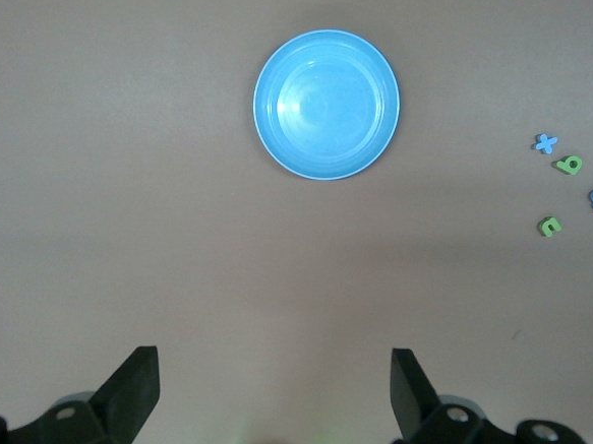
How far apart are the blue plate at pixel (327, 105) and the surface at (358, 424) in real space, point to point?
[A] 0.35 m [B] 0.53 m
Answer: B
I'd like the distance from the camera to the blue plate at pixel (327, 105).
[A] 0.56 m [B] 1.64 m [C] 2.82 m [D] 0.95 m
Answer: A
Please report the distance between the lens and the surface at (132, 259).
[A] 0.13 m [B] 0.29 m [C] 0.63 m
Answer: C
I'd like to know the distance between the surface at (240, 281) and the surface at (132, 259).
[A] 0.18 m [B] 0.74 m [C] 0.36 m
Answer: A
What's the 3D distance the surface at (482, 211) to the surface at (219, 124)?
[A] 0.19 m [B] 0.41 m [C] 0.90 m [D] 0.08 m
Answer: B
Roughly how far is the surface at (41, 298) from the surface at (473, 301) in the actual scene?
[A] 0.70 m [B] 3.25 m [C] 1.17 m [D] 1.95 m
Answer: A
